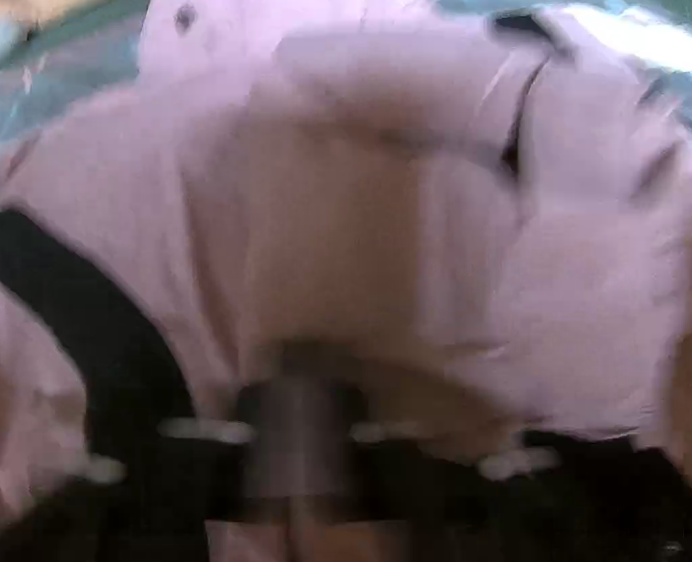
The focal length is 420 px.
**Question:** Give me the range from the camera to the spot at pixel (54, 164). I need it in millimeters. Number only.
**Answer:** 228

**Question:** Give me the range from the camera to the spot at pixel (222, 135). I need it in millimeters. Number only.
**Answer:** 235

**Question:** Give me the range from the camera to the spot at pixel (226, 142). I need it in millimeters. Number only.
**Answer:** 231

**Question:** Give me the range from the camera to the spot at pixel (242, 175). I need it in millimeters. Number only.
**Answer:** 215

**Question:** Give me the range from the camera to the spot at pixel (199, 240). I need it in millimeters. Number only.
**Answer:** 190

**Question:** Give me the range from the camera to the spot at pixel (18, 167). I need it in millimeters. Number only.
**Answer:** 233

**Question:** Please report the distance between the lens and the spot at pixel (102, 190). I need it in millimeters. Number only.
**Answer:** 212

**Question:** From the spot at pixel (54, 164), how far is the spot at pixel (222, 135) in millimeters? Number only.
**Answer:** 125

